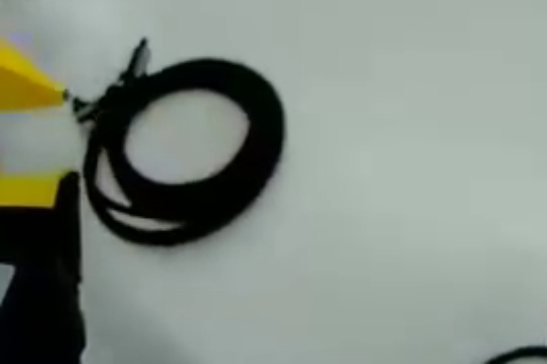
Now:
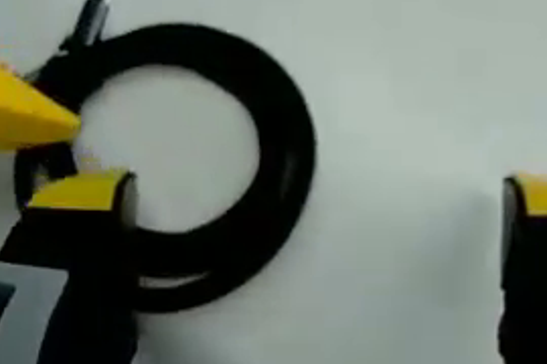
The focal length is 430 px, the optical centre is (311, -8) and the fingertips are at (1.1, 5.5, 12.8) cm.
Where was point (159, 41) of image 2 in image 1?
[189, 72]
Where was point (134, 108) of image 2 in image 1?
[169, 119]
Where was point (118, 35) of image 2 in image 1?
[159, 70]
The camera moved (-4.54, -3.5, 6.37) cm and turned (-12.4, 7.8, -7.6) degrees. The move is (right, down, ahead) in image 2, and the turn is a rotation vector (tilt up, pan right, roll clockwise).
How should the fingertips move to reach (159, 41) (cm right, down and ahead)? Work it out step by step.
Same point in image 1: (189, 72)
Lens distortion: small
Without the rotation = (189, 72) rotated by (12.4, -7.8, 7.6) degrees = (121, -42)
Shift in y = -42 - 41 = -83 px
Pixels from centre = -42 - (-8) = -34 px
Depth = (focal length * move down - pixels from centre * move ahead) / shift = (430 * (-3.5) - (-34) * 6.37) / (-83) = (-1505 - (-216.58)) / (-83) = -1288.42 / (-83) = 15.5 cm
Right of the camera: about -5.7 cm
Down from the camera: about 1.9 cm
From the fingertips = (right, down, depth) - fingertips = (-5.7, 1.9, 15.5) - (1.1, 5.5, 12.8) = (-6.8, -3.6, 2.7) cm
Between the fingers? no
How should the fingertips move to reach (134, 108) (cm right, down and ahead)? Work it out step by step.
Same point in image 1: (169, 119)
Lens distortion: noticeable, but triangulation still works here
Without the rotation = (169, 119) rotated by (12.4, -7.8, 7.6) degrees = (97, 3)
Shift in y = 3 - 108 = -105 px
Pixels from centre = 3 - (-8) = 11 px
Depth = (focal length * move down - pixels from centre * move ahead) / shift = (430 * (-3.5) - 11 * 6.37) / (-105) = (-1505 - 70.07) / (-105) = -1575.07 / (-105) = 15.0 cm
Right of the camera: about -6.7 cm
Down from the camera: about 4.4 cm
From the fingertips = (right, down, depth) - fingertips = (-6.7, 4.4, 15.0) - (1.1, 5.5, 12.8) = (-7.8, -1.1, 2.2) cm
Between the fingers? no
